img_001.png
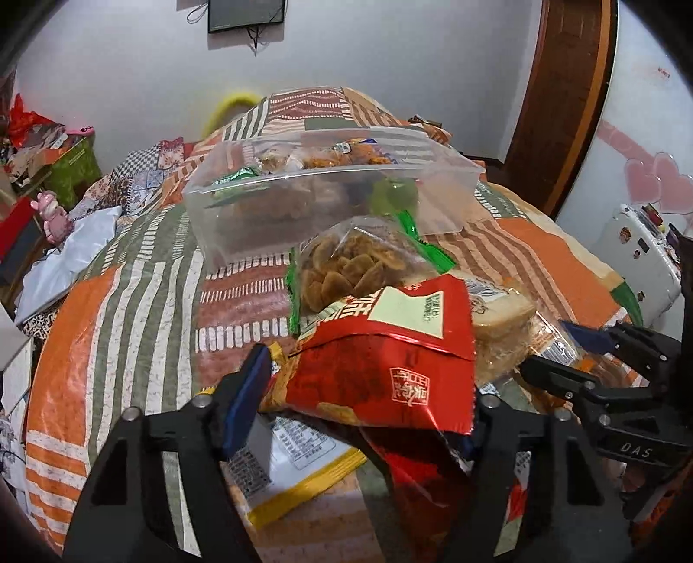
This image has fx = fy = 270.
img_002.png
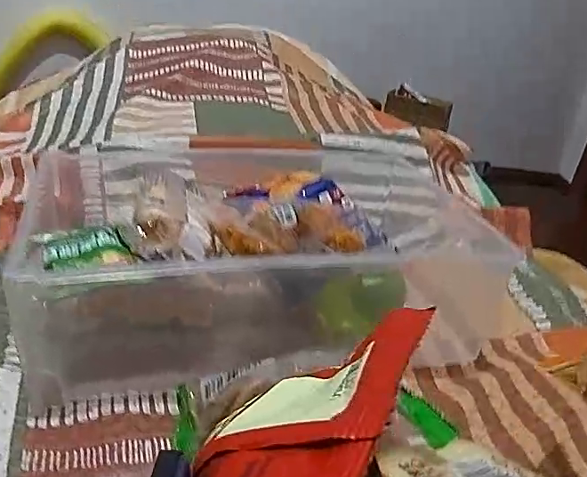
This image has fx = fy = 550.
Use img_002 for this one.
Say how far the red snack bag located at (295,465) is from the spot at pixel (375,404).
1.8 cm.

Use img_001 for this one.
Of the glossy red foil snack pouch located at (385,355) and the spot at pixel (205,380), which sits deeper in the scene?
The spot at pixel (205,380).

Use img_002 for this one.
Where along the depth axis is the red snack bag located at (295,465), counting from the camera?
8.7 cm.

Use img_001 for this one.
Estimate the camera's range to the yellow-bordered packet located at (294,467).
10.0 cm.

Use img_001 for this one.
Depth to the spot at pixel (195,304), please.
17.9 cm.

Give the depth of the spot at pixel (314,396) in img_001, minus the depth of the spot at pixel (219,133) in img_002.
-44.2 cm.

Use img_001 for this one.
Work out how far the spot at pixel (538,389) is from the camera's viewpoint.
12.7 cm.

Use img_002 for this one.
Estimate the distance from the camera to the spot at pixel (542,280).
41.0 cm.

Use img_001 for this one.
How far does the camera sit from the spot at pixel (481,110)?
160.0 cm.

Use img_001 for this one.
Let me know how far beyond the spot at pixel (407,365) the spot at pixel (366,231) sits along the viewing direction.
8.8 cm.

